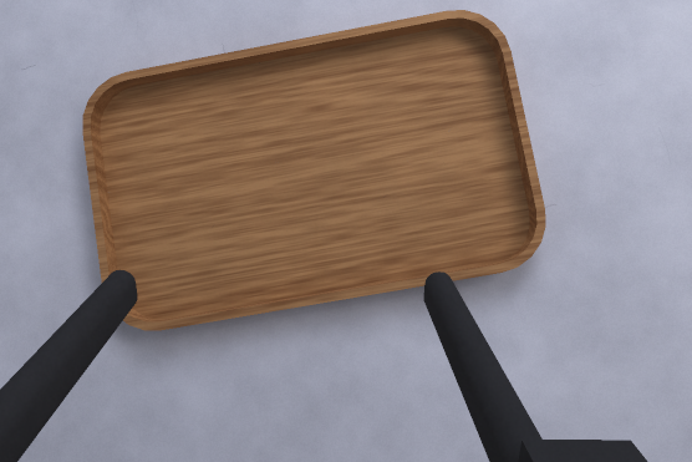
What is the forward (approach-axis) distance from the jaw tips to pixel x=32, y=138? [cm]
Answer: 13.9
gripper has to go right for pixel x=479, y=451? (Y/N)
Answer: Y
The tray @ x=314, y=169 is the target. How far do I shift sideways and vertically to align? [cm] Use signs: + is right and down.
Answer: [0.9, -1.1]
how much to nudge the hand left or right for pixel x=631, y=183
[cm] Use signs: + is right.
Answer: 18.0
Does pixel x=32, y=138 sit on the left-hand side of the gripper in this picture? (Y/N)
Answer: Y
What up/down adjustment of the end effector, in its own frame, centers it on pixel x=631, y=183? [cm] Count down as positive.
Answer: -0.6
